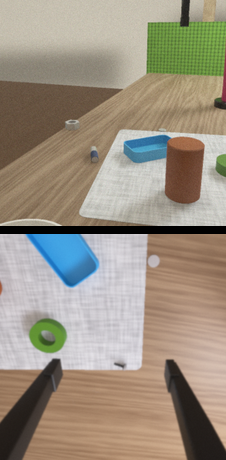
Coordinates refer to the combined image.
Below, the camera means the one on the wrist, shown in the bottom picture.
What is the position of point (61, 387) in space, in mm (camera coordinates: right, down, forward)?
(-114, 91, 495)

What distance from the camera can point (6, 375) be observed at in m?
0.49

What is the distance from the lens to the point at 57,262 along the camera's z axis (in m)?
0.36

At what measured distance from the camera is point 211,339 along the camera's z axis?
413 millimetres

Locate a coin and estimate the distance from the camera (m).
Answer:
[153, 260], 0.347 m

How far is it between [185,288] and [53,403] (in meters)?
0.39

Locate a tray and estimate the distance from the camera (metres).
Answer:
[62,247], 0.346 metres

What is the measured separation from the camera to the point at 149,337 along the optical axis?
420mm

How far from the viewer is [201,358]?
0.44 meters

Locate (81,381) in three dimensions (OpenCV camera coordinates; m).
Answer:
(-0.067, 0.077, 0.484)

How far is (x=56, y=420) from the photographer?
1.806 ft

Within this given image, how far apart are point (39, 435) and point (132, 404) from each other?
0.861ft

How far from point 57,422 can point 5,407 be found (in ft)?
0.41

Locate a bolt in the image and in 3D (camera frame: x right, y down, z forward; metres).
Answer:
(123, 367), at (0.022, 0.041, 0.445)

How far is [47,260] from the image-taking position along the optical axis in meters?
0.34

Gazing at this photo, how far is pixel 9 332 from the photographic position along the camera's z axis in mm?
431

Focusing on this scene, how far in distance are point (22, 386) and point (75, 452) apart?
0.831 ft
